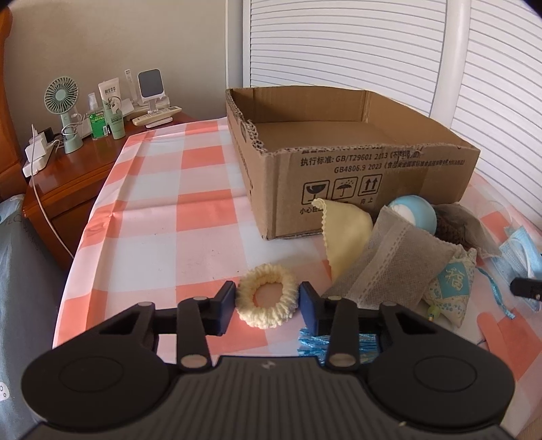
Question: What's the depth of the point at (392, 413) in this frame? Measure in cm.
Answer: 3.9

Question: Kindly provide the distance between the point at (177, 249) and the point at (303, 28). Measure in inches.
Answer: 29.2

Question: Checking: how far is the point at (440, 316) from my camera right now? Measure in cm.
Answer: 14.1

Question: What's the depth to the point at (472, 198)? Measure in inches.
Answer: 10.0

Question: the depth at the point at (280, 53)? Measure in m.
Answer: 0.694

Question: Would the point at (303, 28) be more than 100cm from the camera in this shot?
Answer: nope

